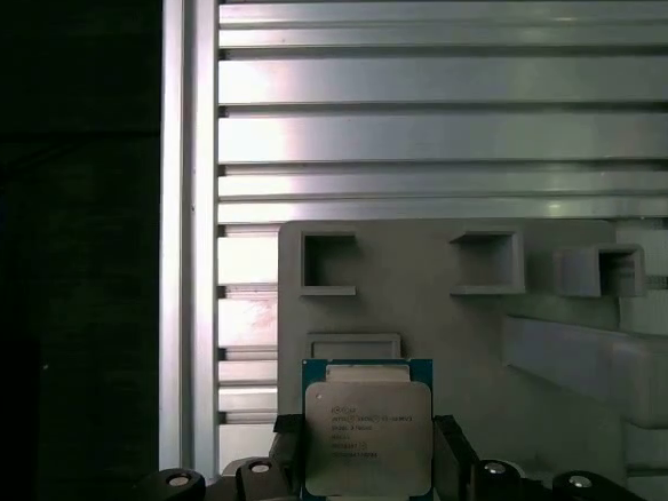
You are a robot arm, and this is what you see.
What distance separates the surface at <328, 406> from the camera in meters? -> 0.150
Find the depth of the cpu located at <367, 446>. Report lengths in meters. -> 0.148
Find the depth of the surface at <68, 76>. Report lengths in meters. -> 1.165
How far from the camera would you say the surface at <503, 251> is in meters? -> 0.262
